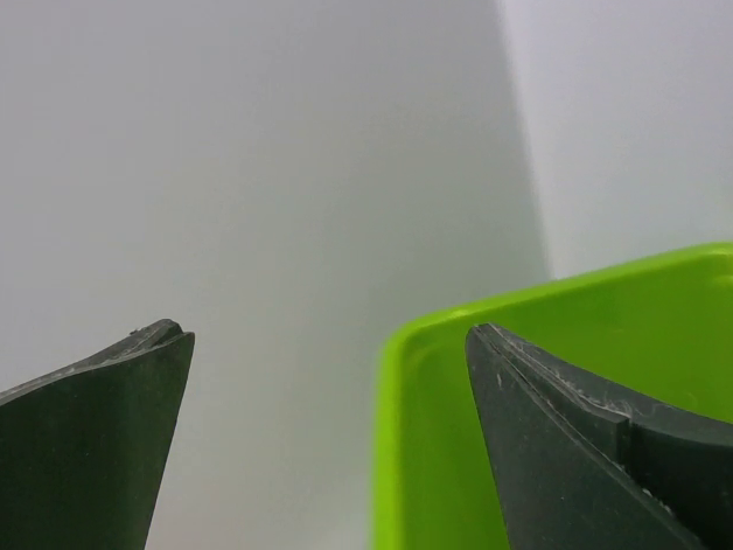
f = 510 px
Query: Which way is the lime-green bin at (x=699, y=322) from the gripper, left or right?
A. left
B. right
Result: B
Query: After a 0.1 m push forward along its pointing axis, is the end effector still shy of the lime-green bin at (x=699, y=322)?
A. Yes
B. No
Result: A
